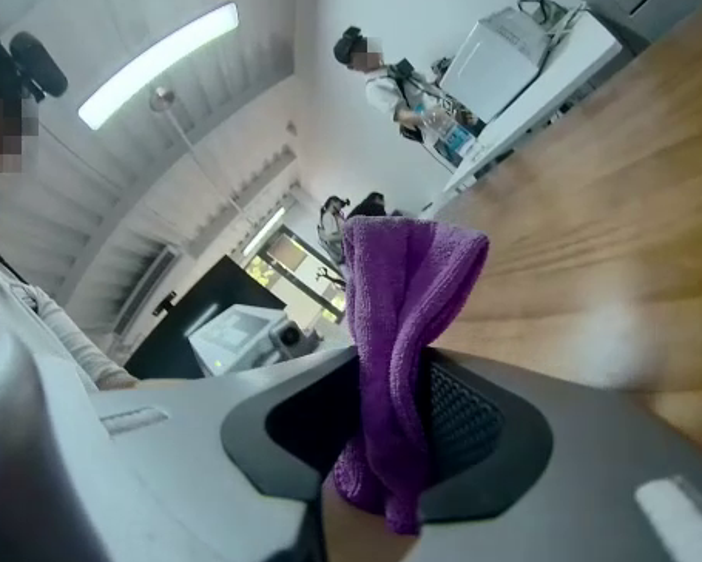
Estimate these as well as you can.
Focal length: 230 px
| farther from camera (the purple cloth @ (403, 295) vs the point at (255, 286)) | The point at (255, 286) |
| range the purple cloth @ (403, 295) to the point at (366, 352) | 1 in |
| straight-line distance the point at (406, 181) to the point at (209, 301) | 96 in |
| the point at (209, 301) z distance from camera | 75 in |
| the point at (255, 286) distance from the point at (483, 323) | 82 in |
